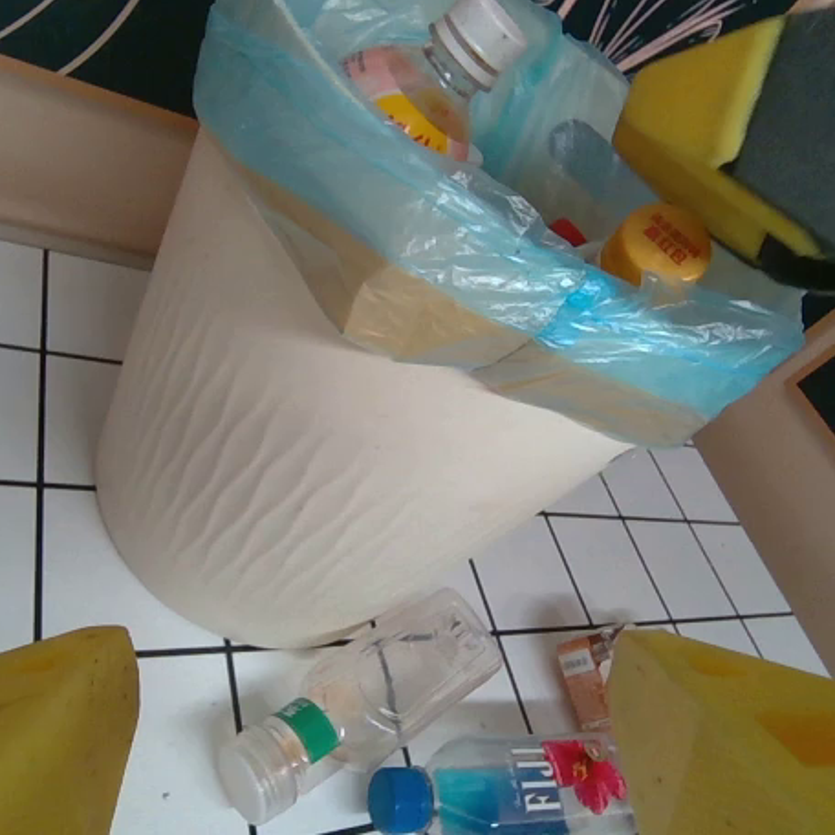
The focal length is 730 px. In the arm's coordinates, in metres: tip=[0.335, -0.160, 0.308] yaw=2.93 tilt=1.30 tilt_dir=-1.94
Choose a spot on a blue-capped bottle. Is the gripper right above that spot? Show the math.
Blue-capped bottle: at (513, 790)
Going straight down, the gripper lands: below the image
Error right in the image ≈ 0.224 m
Error up in the image ≈ 0.085 m
Image right, in the arm's axes = (cos(yaw), sin(yaw)) = (cos(2.93), sin(2.93)) = (-0.978, 0.210)
Image up, in the arm's axes = (-sin(yaw), cos(yaw)) = (-0.210, -0.978)
Move = error right * image right + error up * image up = 0.224 * (-0.978, 0.210) + 0.085 * (-0.210, -0.978) = (-0.237, -0.036) m
New position = tip + move = (0.335, -0.160) + (-0.237, -0.036) = (0.098, -0.196) m
Length of the move = sqrt((-0.237)^2 + (-0.036)^2) = 0.240 m
Lined up (within 0.02 m)? 0.240 >= 0.02, so no
